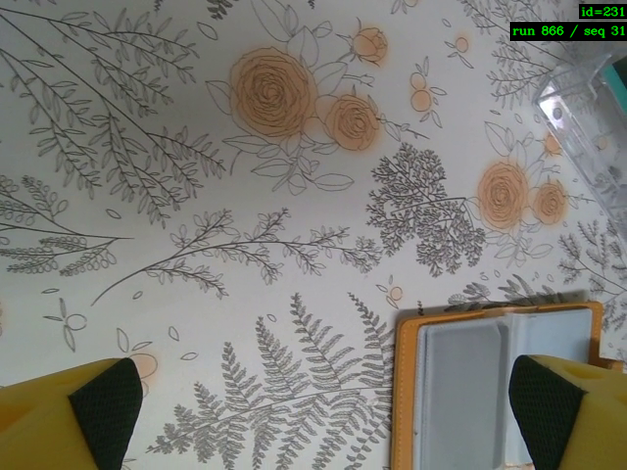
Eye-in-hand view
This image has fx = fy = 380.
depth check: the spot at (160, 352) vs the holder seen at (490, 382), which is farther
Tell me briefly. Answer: the holder seen at (490, 382)
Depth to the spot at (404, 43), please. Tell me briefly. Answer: Its depth is about 19.3 cm.
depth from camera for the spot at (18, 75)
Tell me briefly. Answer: 13.5 cm.
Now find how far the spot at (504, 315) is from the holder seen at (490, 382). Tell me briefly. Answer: That's roughly 3.9 cm.
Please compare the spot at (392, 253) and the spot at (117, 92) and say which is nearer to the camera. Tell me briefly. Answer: Closer: the spot at (117, 92)
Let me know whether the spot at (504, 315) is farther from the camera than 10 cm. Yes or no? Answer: Yes.
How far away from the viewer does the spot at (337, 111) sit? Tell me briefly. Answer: The spot at (337, 111) sits about 18.2 cm away.
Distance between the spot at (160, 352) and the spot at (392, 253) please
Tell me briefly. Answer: Just about 11.9 cm.
